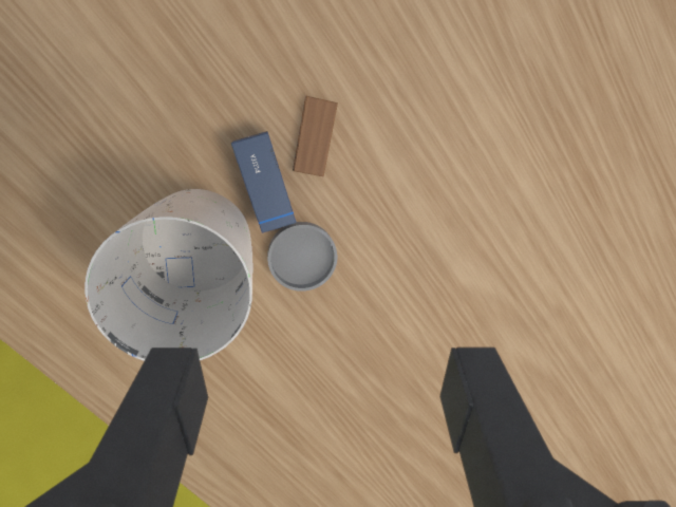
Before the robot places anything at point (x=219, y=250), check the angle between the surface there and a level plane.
About 0°
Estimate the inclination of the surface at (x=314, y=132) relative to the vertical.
About 90°
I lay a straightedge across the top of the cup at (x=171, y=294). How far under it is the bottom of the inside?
About 10.1 centimeters
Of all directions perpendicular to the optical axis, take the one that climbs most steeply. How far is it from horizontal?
About 20°
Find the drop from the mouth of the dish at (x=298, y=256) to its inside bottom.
About 0.8 centimeters
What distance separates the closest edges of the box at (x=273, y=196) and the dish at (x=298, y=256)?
About 0.7 centimeters
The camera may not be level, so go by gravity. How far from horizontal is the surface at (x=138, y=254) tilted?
About 87°
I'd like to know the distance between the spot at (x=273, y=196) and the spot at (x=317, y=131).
About 6.0 centimeters
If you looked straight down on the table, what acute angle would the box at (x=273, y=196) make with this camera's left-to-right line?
About 75°
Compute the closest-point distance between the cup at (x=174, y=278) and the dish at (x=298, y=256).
About 1.4 centimeters
